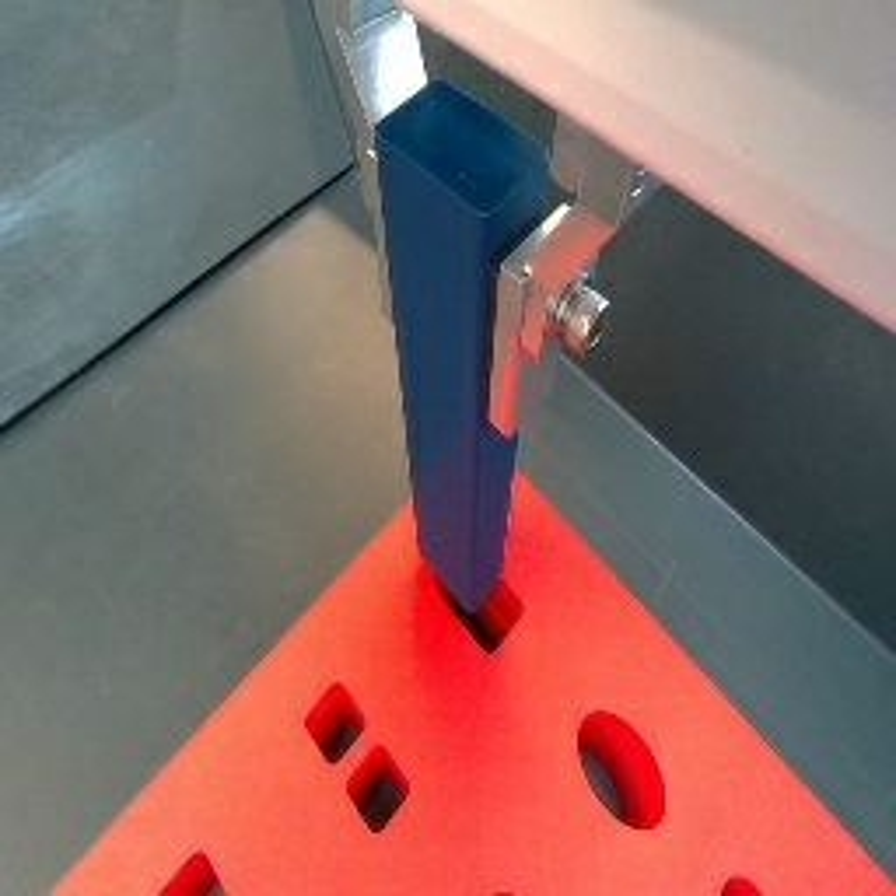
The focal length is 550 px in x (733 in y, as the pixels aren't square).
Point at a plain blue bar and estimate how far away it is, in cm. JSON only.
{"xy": [463, 183], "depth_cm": 10.8}
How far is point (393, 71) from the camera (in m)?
0.120
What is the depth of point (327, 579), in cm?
28.9
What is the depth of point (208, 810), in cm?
19.8
